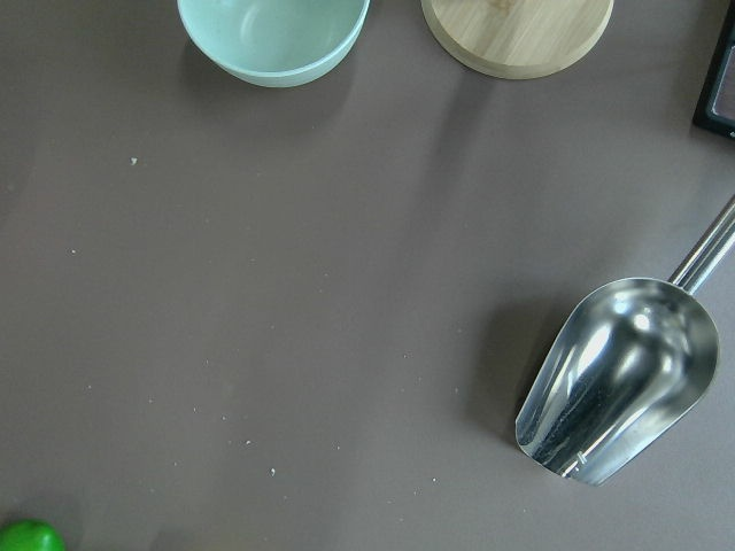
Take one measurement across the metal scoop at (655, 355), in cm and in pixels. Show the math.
Actual size ≈ 9.6 cm
Edges: (599, 288), (695, 403)
Size in the image = √((695 - 599)² + (403 - 288)²) = 150 px
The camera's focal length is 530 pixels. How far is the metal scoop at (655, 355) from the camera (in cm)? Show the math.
Distance from the camera = focal length · actual size / size in the image = 530 · 9.6 / 150 = 33.9 cm
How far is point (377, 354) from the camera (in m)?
0.39
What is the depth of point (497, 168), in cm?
40.3
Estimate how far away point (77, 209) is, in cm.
40.5
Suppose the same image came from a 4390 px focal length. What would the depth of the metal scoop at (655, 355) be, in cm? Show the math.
Distance from the camera = focal length · actual size / size in the image = 4390 · 9.6 / 150 = 281.0 cm
